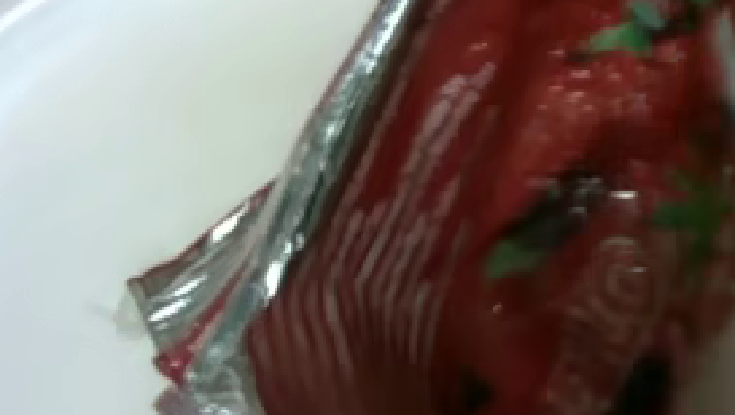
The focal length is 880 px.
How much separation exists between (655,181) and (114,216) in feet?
0.226

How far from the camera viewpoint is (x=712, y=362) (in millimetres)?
92

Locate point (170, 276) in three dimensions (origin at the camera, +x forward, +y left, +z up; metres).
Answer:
(0.115, 0.024, -0.009)

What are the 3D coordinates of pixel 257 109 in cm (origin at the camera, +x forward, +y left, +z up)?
(11.5, 1.3, 1.2)

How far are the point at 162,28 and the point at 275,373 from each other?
5.2cm

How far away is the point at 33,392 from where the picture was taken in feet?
0.390

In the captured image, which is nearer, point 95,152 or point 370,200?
point 370,200

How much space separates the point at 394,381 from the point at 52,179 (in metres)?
0.059

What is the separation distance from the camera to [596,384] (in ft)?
0.281

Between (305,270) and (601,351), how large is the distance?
0.030 metres

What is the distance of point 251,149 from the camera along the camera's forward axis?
11.4 cm

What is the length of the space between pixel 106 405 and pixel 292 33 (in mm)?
52

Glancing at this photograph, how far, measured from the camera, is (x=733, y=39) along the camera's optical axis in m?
0.086

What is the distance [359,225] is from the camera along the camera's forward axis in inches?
3.39

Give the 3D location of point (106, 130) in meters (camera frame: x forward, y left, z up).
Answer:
(0.120, 0.032, 0.010)

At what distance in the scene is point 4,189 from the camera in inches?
4.86

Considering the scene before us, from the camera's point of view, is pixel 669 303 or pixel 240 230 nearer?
pixel 669 303

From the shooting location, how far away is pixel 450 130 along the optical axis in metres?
0.085

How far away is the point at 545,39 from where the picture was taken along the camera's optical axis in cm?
8.5

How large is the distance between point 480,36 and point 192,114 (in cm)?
4.6
